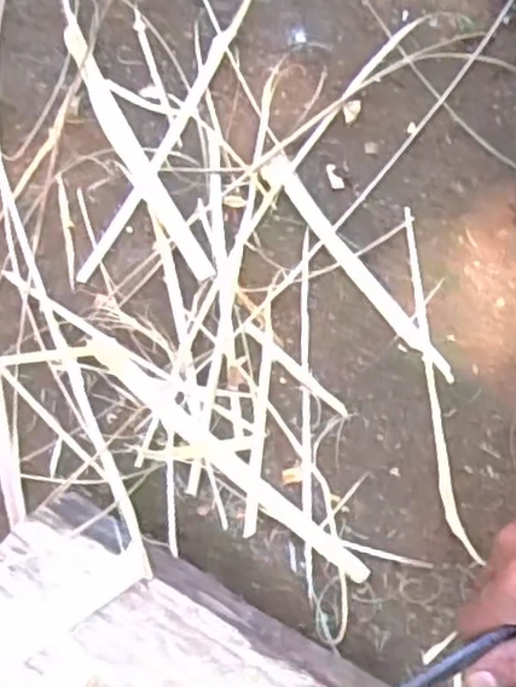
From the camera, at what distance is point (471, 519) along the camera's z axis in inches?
23.43

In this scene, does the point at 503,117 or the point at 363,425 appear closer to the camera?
the point at 363,425

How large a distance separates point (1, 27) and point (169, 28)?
146 millimetres

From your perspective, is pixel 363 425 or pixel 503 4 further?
pixel 503 4

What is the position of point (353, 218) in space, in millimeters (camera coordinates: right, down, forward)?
(79, -103, 666)

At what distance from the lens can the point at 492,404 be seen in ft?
2.05

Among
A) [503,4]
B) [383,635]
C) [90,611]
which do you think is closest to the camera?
[90,611]

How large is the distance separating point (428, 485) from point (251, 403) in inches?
5.58

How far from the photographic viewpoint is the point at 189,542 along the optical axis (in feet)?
1.93

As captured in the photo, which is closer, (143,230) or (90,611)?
(90,611)

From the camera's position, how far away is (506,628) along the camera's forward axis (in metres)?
0.38

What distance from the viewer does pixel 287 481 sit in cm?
60.1

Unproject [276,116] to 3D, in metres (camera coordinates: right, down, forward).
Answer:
(0.016, -0.196, 0.693)

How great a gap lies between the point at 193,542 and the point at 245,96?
37.3 centimetres

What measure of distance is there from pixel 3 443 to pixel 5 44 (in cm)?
34.5

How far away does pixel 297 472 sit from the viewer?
602 mm

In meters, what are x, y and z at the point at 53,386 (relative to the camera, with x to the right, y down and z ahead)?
(-0.153, 0.032, 0.621)

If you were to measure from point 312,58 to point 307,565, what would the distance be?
0.43m

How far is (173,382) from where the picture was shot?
1.999ft

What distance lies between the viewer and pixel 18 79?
68.6 centimetres

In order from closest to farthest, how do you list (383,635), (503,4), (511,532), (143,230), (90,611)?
(511,532) < (90,611) < (383,635) < (143,230) < (503,4)

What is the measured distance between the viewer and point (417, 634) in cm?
57.1

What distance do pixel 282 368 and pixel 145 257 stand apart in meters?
0.14
